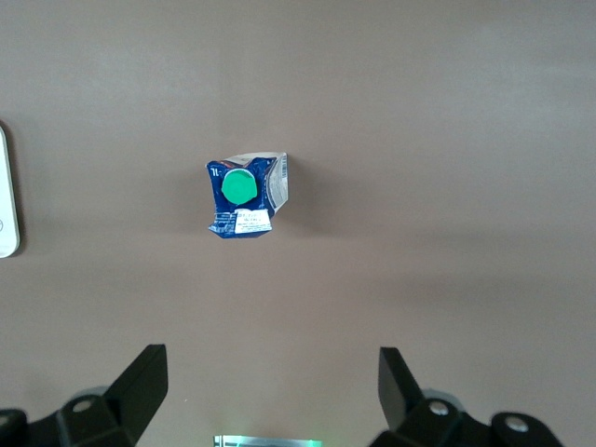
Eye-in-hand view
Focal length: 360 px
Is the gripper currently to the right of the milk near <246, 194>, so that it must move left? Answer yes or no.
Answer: Yes
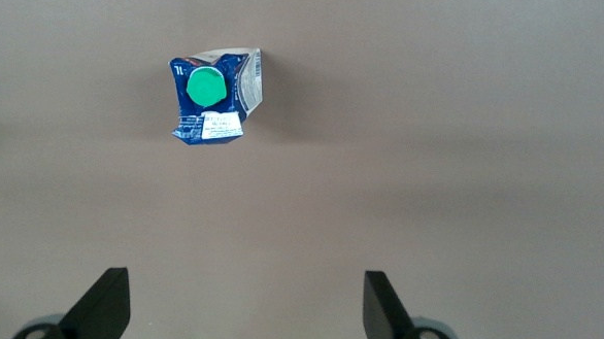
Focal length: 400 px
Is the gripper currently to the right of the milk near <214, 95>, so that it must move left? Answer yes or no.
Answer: Yes
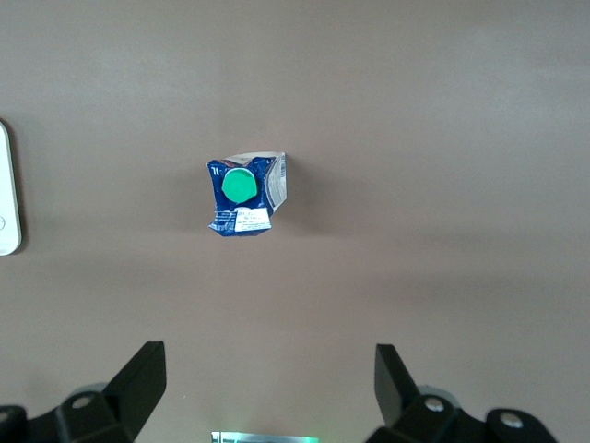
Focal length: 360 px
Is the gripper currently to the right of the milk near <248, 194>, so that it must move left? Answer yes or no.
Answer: Yes
